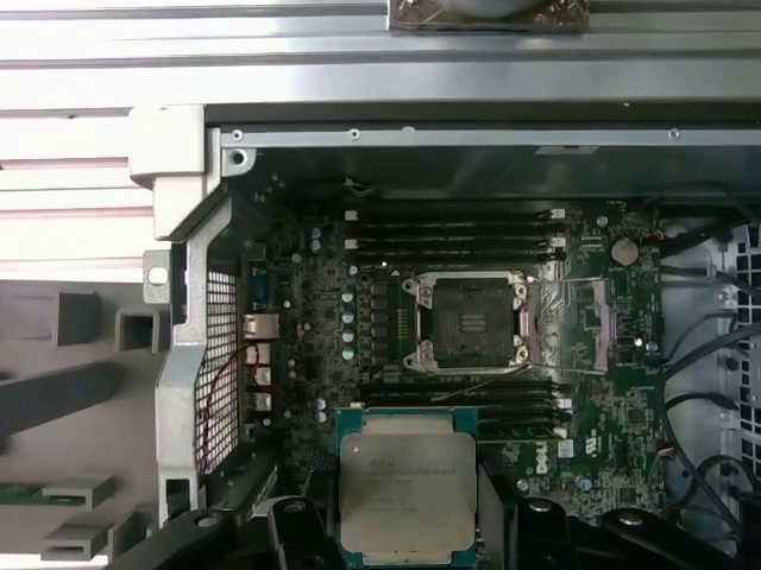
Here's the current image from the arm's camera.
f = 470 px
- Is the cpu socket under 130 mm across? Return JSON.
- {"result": true}
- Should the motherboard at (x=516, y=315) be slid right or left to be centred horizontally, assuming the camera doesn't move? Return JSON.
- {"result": "left"}
